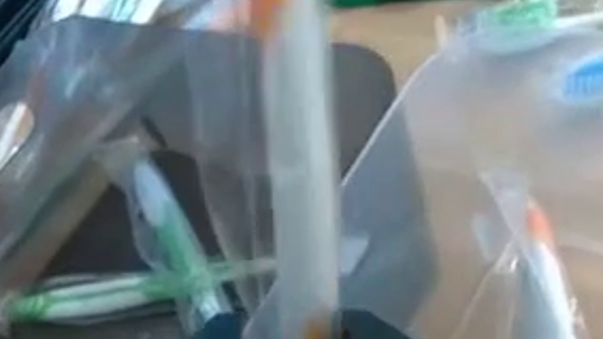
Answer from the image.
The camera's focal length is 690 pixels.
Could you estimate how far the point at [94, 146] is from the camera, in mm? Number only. 350
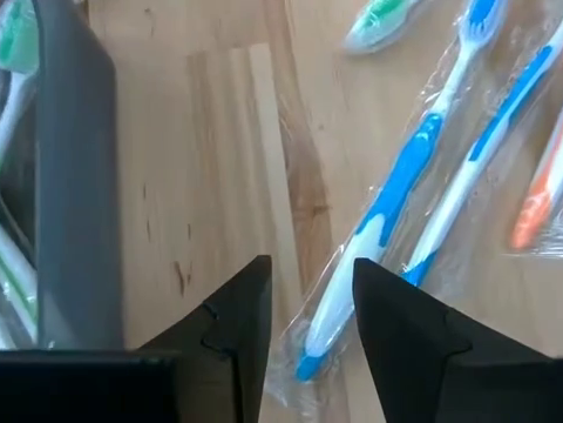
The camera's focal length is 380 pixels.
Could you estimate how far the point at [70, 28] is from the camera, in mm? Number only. 152
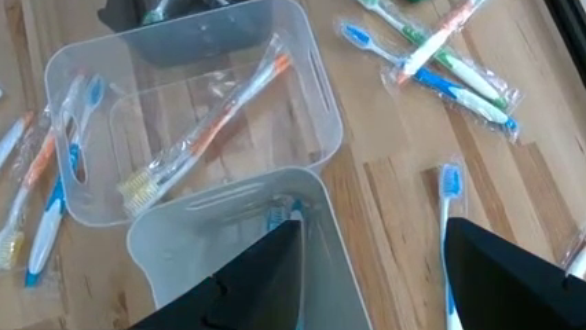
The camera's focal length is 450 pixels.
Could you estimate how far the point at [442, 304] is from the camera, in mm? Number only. 360
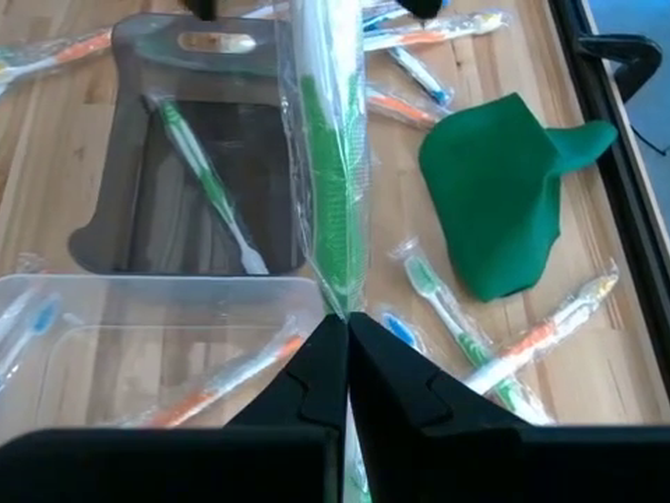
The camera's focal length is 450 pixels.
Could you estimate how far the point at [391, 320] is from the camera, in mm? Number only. 319
